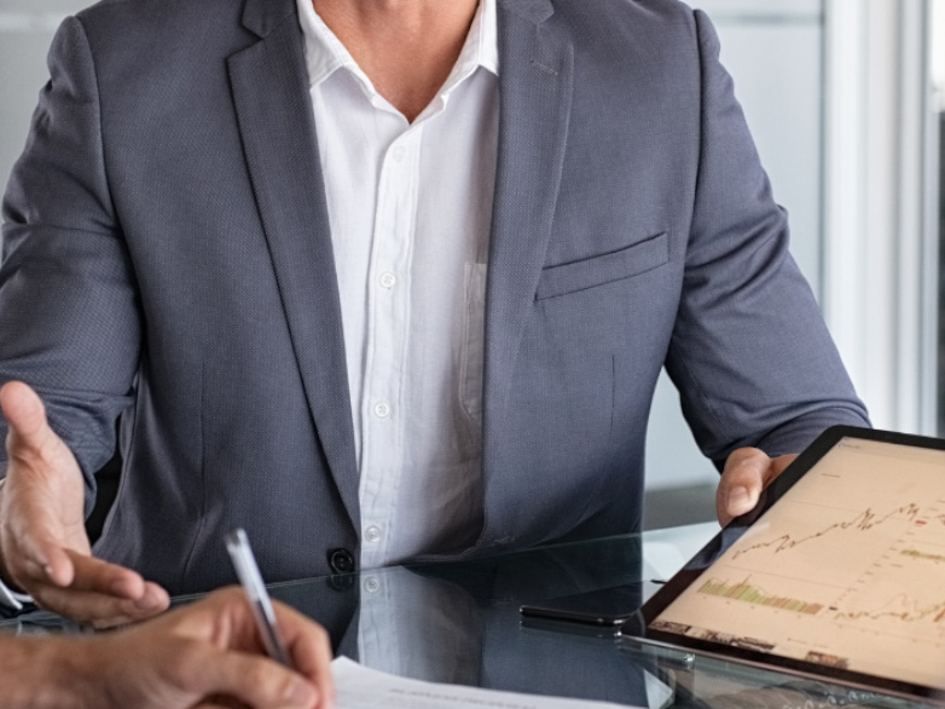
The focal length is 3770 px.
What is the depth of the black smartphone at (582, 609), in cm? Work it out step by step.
Opposite edges: (520, 613), (661, 584)
Actual size across the view ~ 8.5 cm
Size in pixels = sqrt((661 - 520)**2 + (613 - 584)**2) = 144 px
Distance = focal length * actual size / size in pixels = 3770 * 8.5 / 144 = 222.5 cm
